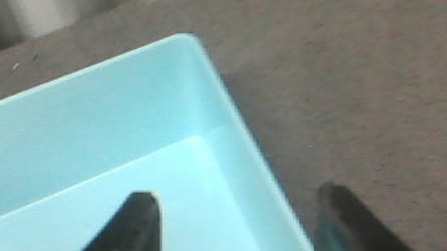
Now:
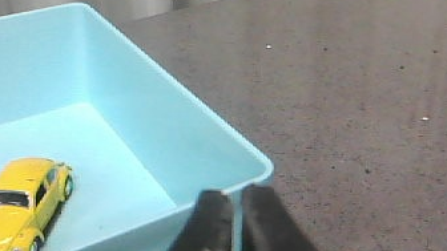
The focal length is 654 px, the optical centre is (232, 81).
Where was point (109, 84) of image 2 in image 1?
[227, 149]
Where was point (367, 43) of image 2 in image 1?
out of view
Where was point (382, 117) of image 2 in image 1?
out of view
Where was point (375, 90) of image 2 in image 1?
out of view
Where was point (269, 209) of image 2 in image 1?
on the gripper
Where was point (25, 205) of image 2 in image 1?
out of view
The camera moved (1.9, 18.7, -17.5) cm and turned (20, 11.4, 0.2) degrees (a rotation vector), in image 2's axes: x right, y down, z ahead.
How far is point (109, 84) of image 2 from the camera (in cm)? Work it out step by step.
In image 1: (227, 149)
Lens distortion: small
Without the rotation = (227, 149) rotated by (-20, -11.4, -0.2) degrees = (86, 405)
Disparity in y = 405 - 84 = 321 px
Pixels from centre = 405 - 81 = 324 px
Depth = (focal length * move down - pixels from centre * move ahead) / disparity = (654 * 18.7 - 324 * (-17.5)) / 321 = (12229.8 - (-5670)) / 321 = 17899.8 / 321 = 55.8 cm
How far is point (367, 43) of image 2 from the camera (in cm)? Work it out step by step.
In image 1: out of view, so can't triangulate
Depth by eye ≈ 76.1 cm
